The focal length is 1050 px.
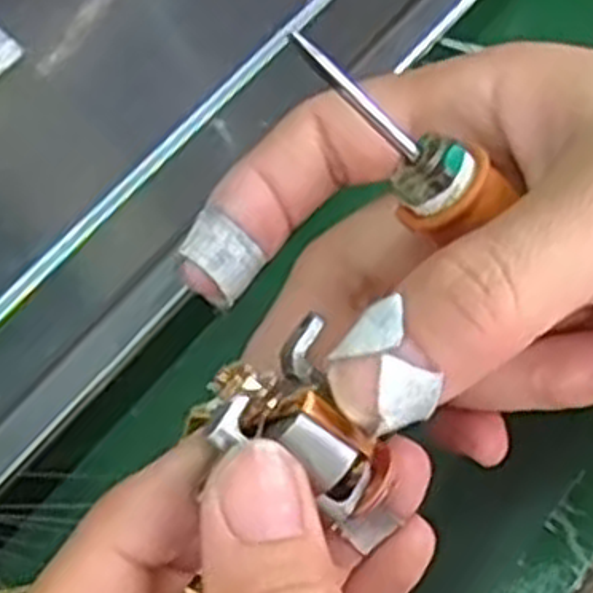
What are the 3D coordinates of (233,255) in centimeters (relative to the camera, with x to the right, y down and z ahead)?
(-1.1, -0.8, 19.5)

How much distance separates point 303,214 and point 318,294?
16 mm

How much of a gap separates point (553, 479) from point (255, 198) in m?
0.099

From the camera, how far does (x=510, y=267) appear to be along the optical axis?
0.158 meters

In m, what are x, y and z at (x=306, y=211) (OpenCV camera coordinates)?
(0.002, -0.017, 0.205)

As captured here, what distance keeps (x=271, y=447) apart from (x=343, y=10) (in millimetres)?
195

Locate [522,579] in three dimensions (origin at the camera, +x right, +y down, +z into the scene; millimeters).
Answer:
(51, 63, 234)

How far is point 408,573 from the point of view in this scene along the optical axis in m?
0.188

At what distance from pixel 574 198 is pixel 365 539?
70mm

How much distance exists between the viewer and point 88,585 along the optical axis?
0.535ft

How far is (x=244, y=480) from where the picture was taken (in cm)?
16.3

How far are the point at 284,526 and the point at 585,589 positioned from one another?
10.1 centimetres

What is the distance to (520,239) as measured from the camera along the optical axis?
0.158m

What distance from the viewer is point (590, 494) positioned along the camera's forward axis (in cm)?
24.0

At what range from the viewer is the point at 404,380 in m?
0.163

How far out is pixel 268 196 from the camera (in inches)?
7.90

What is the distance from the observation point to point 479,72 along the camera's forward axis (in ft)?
0.617
